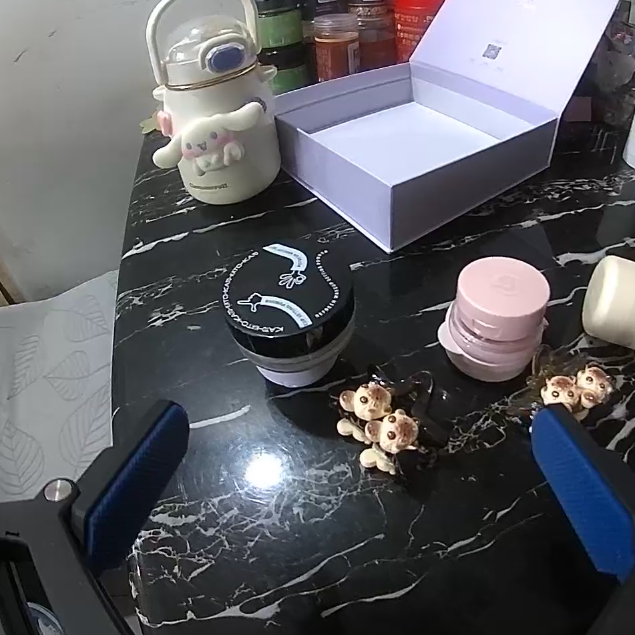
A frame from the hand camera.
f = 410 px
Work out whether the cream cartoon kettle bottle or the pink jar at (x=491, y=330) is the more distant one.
The cream cartoon kettle bottle is further.
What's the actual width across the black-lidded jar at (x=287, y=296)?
I'd estimate 2.3 in.
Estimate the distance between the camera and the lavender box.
About 16.4 in from the camera.
